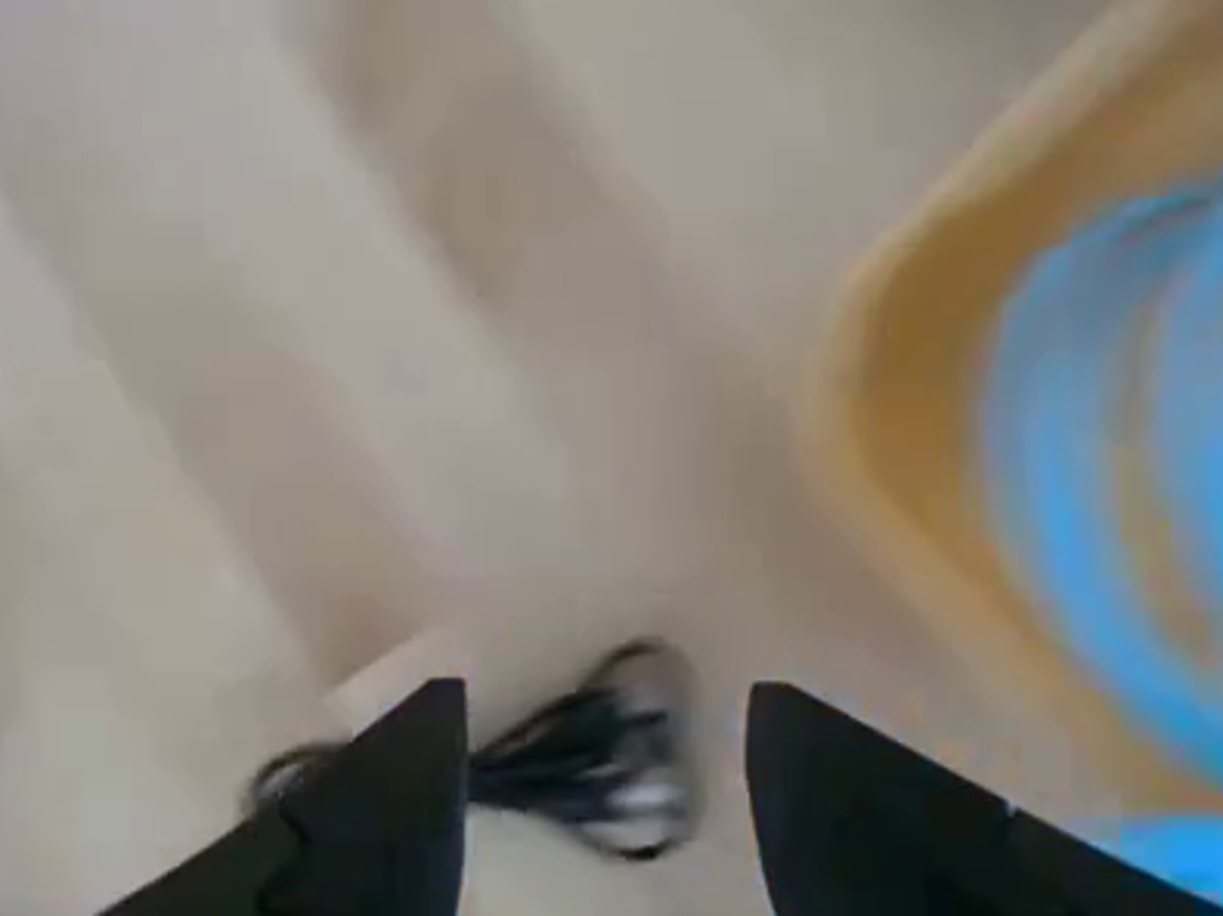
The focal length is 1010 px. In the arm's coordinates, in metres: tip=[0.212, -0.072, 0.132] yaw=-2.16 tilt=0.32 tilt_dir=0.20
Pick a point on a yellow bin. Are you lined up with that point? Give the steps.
Yellow bin: pixel (1196, 88)
Spot straight below the gripper: (702, 549)
Offset right in the picture ≈ 0.103 m
Offset up in the picture ≈ 0.103 m
Picture right, in the arm's axes = (cos(yaw), sin(yaw)) = (cos(-2.16), sin(-2.16)) = (-0.556, -0.831)
Picture up, in the arm's axes = (-sin(yaw), cos(yaw)) = (0.831, -0.556)
Move = offset right × picture right + offset up × picture up = 0.103 × (-0.556, -0.831) + 0.103 × (0.831, -0.556) = (0.028, -0.143) m
New position = tip + move = (0.212, -0.072) + (0.028, -0.143) = (0.240, -0.215) m
Distance to move = √(0.028² + (-0.143)²) = 0.146 m
Lined up (within 0.02 m)? 0.146 ≥ 0.02, so no
